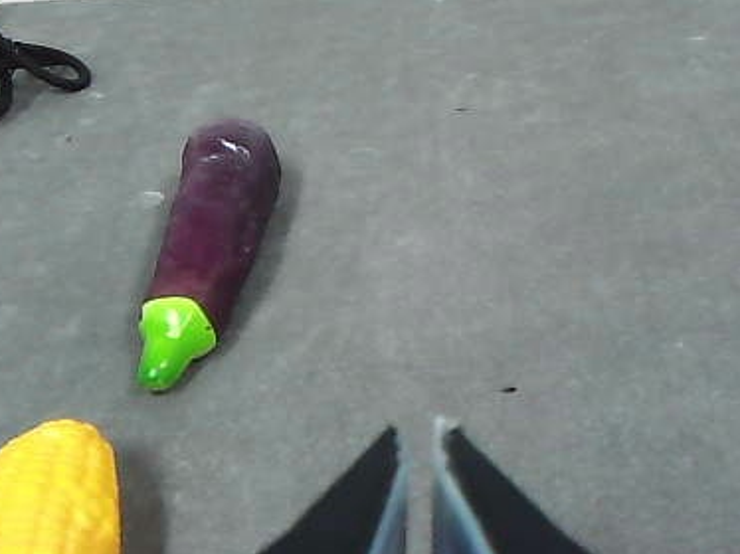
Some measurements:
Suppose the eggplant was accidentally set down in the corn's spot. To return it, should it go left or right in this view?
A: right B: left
A

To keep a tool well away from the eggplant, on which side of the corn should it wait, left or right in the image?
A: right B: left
B

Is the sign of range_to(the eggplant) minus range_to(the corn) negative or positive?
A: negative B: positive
B

